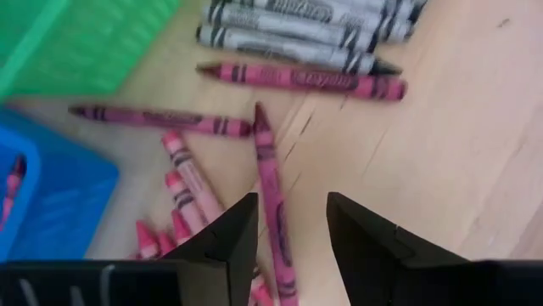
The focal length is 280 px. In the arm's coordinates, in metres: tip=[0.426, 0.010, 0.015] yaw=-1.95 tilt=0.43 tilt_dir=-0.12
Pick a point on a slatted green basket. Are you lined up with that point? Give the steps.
Slatted green basket: at (81, 42)
Going straight down, the gripper lands at: (296, 197)
Error right in the picture: about -0.073 m
Error up in the picture: about 0.056 m
Picture right, in the arm's axes = (cos(yaw), sin(yaw)) = (cos(-1.95), sin(-1.95)) = (-0.370, -0.929)
Picture up, in the arm's axes = (-sin(yaw), cos(yaw)) = (0.929, -0.370)
Move = error right * picture right + error up * picture up = -0.073 * (-0.370, -0.929) + 0.056 * (0.929, -0.370) = (0.079, 0.047) m
New position = tip + move = (0.426, 0.010) + (0.079, 0.047) = (0.505, 0.057) m
Distance to move = sqrt(0.079^2 + 0.047^2) = 0.092 m
Lined up (within 0.02 m)? 0.092 >= 0.02, so no
